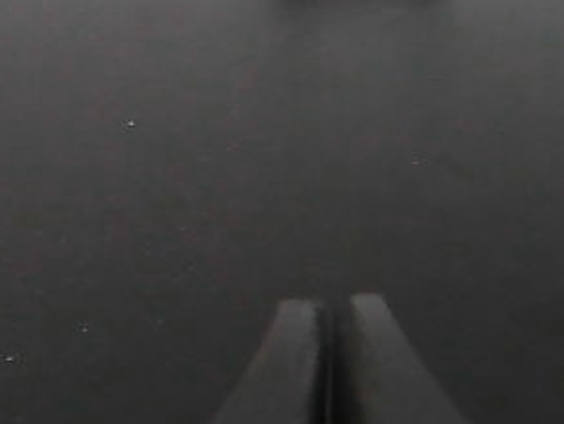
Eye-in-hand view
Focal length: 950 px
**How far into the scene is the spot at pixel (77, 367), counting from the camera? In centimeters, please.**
36.4

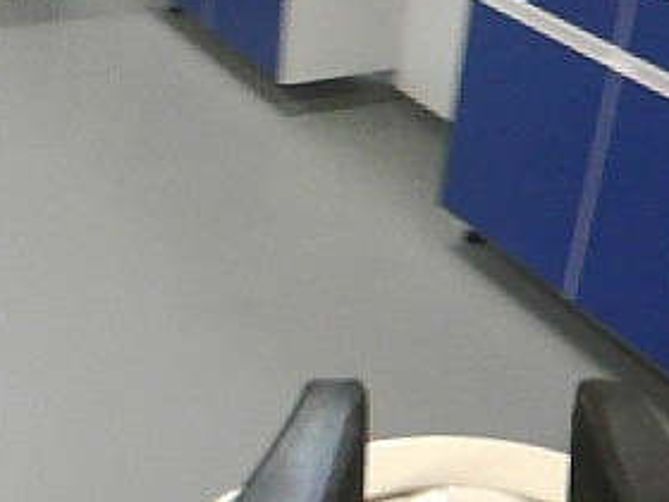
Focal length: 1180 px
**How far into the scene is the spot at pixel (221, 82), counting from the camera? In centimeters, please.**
291.3

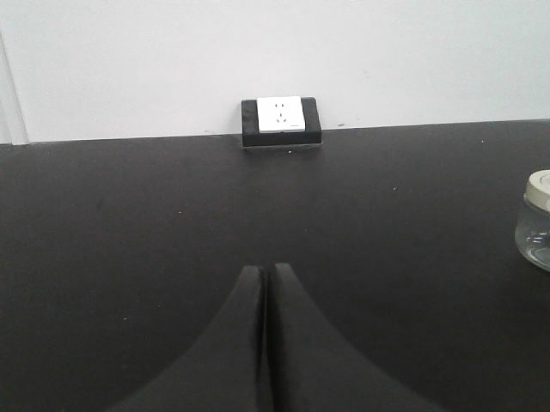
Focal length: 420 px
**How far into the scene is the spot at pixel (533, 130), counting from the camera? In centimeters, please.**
80.8

